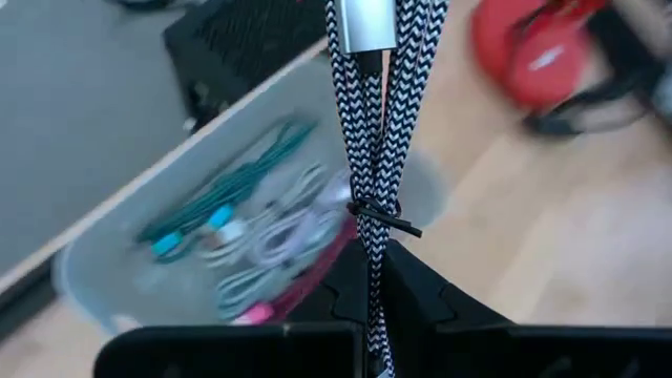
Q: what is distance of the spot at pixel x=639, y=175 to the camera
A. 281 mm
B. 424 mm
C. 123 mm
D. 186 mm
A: B. 424 mm
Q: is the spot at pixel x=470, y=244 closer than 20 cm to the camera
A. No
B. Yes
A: A. No
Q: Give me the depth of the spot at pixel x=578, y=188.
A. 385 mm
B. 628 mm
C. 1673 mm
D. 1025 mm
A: A. 385 mm
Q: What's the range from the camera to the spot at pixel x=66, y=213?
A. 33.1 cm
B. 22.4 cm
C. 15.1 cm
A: B. 22.4 cm
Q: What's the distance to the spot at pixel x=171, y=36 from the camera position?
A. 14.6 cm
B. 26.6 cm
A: B. 26.6 cm
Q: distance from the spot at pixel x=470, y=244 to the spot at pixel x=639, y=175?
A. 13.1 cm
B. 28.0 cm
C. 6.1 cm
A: B. 28.0 cm
